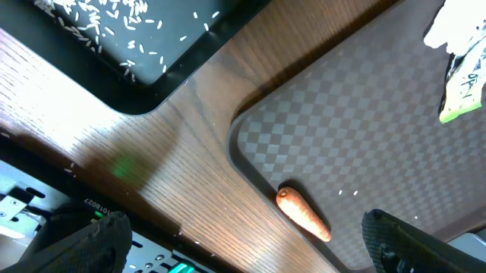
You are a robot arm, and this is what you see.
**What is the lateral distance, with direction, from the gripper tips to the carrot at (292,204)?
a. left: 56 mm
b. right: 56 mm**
b

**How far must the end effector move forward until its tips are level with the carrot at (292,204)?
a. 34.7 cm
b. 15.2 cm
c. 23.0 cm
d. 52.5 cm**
b

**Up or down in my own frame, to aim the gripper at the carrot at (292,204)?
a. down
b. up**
a

